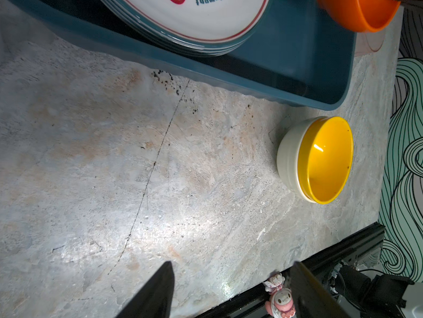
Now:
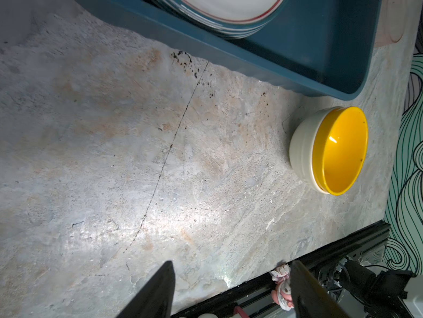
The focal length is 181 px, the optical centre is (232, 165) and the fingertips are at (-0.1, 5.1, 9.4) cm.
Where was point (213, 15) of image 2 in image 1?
[192, 36]
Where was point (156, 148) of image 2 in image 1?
[139, 167]
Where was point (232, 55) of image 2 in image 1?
[211, 76]
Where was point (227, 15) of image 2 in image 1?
[206, 35]
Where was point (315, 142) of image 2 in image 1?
[299, 153]
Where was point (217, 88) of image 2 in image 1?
[201, 103]
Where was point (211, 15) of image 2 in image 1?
[190, 37]
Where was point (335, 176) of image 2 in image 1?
[323, 184]
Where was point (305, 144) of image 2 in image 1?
[290, 155]
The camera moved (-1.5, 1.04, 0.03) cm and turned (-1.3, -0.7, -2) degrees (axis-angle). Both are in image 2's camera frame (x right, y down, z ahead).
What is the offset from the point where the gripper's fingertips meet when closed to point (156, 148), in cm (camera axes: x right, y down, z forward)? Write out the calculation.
Same point in image 1: (139, 167)
Lens distortion: small
Without the rotation = (139, 167) rotated by (1.3, 0.7, 2) degrees = (142, 160)
Disparity in x = 142 - 156 = -14 px
Pixels from centre = 142 - 232 = -90 px
Depth = (focal length × move right - pixels from centre × move ahead) / disparity = (181 × (-1.5) - (-90) × 0.03) / (-14) = (-271.5 - (-2.7)) / (-14) = -268.8 / (-14) = 19.2 cm
Right of the camera = (x - centre x) × depth / focal length = (156 - 232) × 19.2 / 181 = -8.1 cm
Down from the camera = (y - centre y) × depth / focal length = (148 - 165) × 19.2 / 181 = -1.8 cm
Offset = (right, down, depth) - fingertips = (-8.1, -1.8, 19.2) - (-0.1, 5.1, 9.4) = (-8.0, -6.9, 9.8) cm
Would closing now pinch that exact spot? no
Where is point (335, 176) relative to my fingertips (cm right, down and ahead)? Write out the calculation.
Same point in image 1: (323, 184)
Lens distortion: small
Without the rotation = (323, 184) rotated by (1.3, 0.7, 2) degrees = (325, 183)
Disparity in x = 325 - 335 = -10 px
Pixels from centre = 325 - 232 = 93 px
Depth = (focal length × move right - pixels from centre × move ahead) / disparity = (181 × (-1.5) - 93 × 0.03) / (-10) = (-271.5 - 2.79) / (-10) = -274.29 / (-10) = 27.4 cm
Right of the camera ≈ 15.6 cm
Down from the camera ≈ 1.5 cm
Offset = (right, down, depth) - fingertips = (15.6, 1.5, 27.4) - (-0.1, 5.1, 9.4) = (15.7, -3.6, 18.0) cm
Would closing now pinch that exact spot? no
